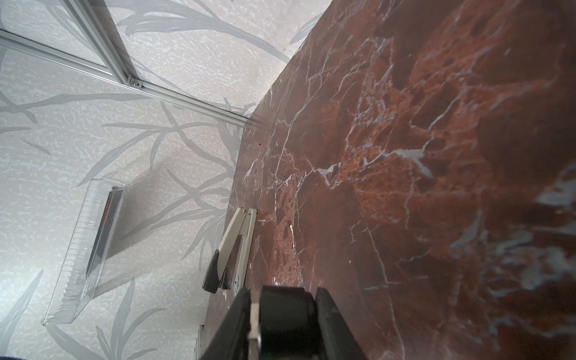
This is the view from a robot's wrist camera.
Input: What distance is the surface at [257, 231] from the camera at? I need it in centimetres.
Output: It's about 35.4 cm away.
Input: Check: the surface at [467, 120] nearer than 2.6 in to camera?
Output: Nope.
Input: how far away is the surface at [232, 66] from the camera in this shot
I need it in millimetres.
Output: About 506 mm from the camera.
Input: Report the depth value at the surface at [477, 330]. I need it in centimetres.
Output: 8.0 cm, roughly.
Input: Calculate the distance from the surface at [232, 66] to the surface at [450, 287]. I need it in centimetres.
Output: I get 55.6 cm.
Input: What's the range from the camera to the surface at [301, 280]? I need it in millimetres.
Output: Roughly 199 mm.
